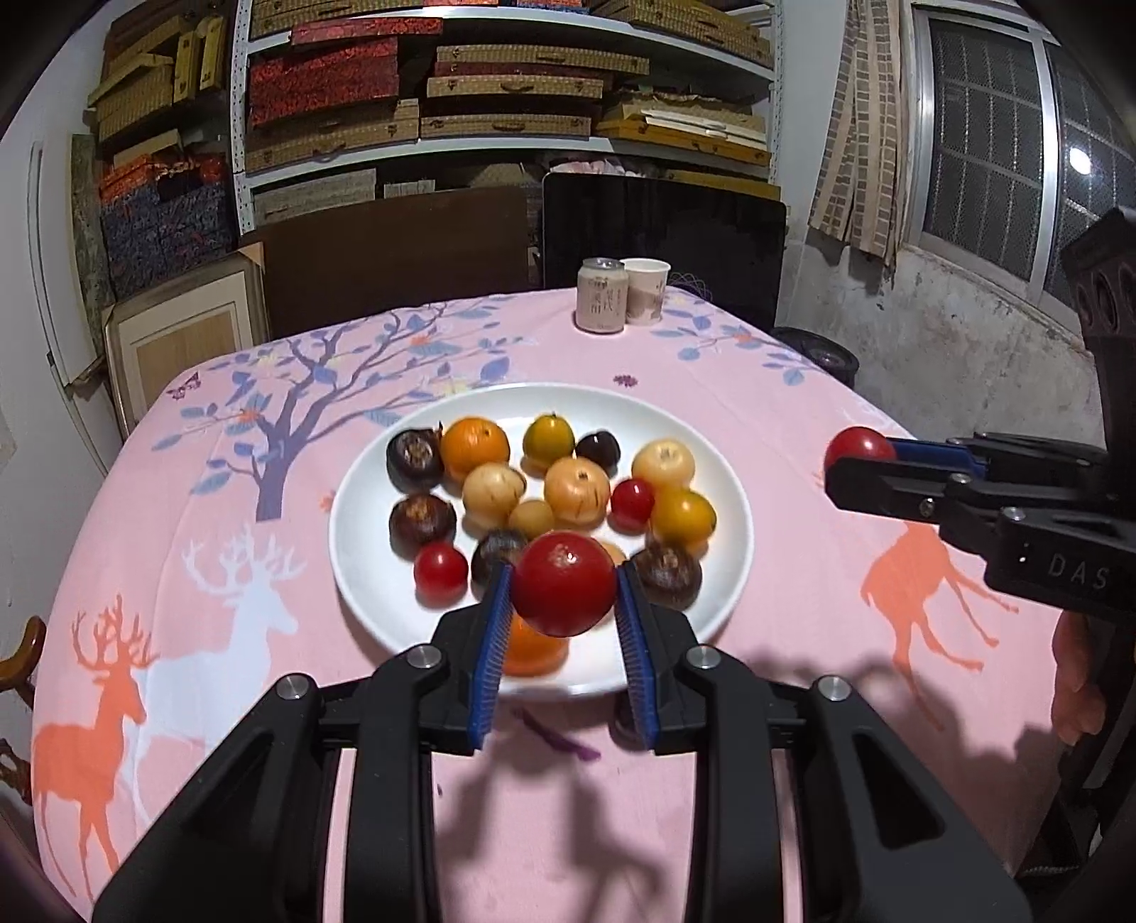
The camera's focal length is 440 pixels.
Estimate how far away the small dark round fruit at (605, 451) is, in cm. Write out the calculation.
Actual size ~ 3.1 cm
Edges: (582, 437), (619, 460)
Size in the image = sqrt((619 - 582)**2 + (460 - 437)**2) = 44 px
Distance = focal length * actual size / size in the image = 440 * 3.1 / 44 = 31.0 cm
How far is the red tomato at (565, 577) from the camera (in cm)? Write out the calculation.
Actual size ~ 2.8 cm
Edges: (554, 636), (574, 533)
Size in the image = sqrt((574 - 554)**2 + (636 - 533)**2) = 105 px
Distance = focal length * actual size / size in the image = 440 * 2.8 / 105 = 11.7 cm
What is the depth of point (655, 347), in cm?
52.2
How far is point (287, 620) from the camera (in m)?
0.211
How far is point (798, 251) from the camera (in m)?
1.455
